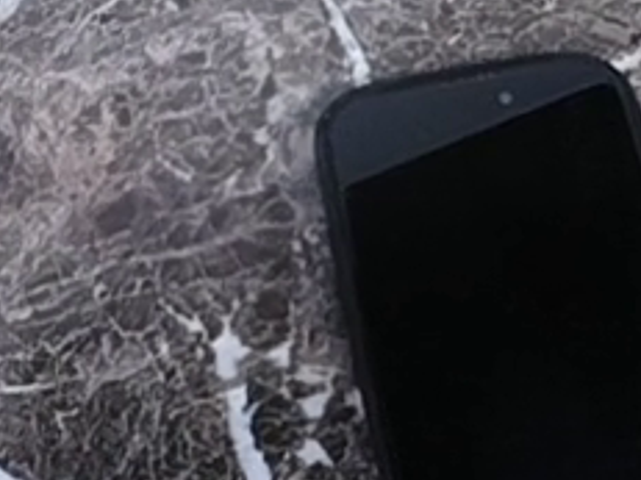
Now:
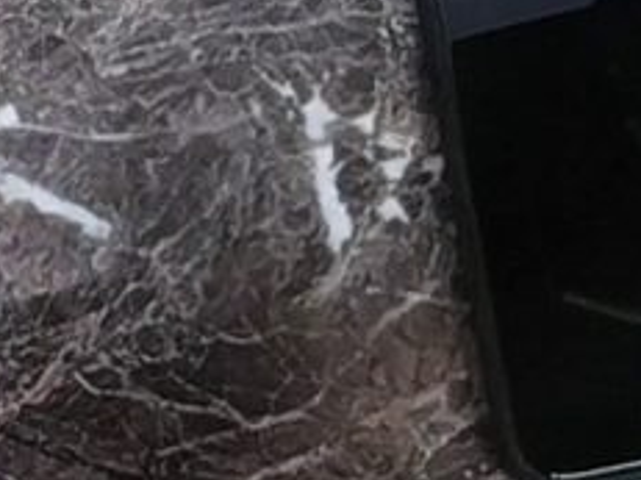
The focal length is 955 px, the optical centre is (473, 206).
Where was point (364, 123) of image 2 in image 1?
[279, 355]
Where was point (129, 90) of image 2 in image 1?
[34, 335]
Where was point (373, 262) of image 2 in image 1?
out of view
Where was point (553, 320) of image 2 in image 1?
out of view
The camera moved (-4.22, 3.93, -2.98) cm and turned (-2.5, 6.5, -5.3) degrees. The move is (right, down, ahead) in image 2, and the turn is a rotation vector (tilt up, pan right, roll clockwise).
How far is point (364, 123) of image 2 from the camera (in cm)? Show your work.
Match in image 1: (279, 355)
Lens distortion: small
With the camera's turn undone = (279, 355) rotated by (2.5, -6.5, 5.3) degrees = (153, 292)
Shift in x = 153 − 364 = -211 px
Pixels from centre = 153 − 473 = -320 px
Depth = (focal length × move right − pixels from centre × move ahead) / shift = (955 × (-4.22) − (-320) × (-2.98)) / (-211) = (-4030.1 − 953.6) / (-211) = -4983.7 / (-211) = 23.6 cm
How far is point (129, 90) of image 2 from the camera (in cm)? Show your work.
Match in image 1: (34, 335)
Lens distortion: too large to triangulate
Depth by eye ≈ 22.2 cm
